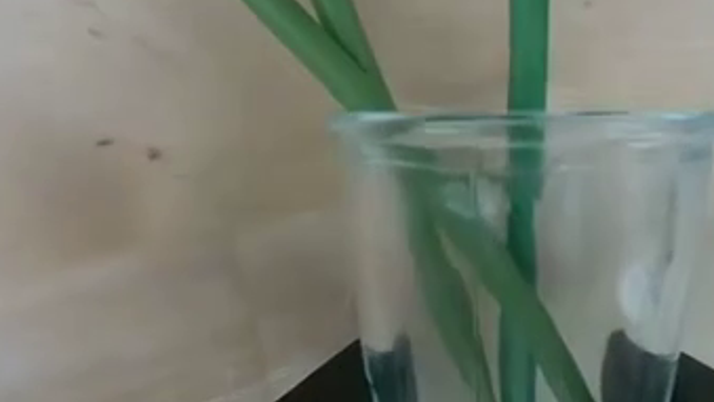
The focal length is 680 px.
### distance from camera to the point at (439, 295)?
About 99 mm

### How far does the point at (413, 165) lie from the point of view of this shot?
About 97 mm

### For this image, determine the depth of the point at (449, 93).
About 107 mm

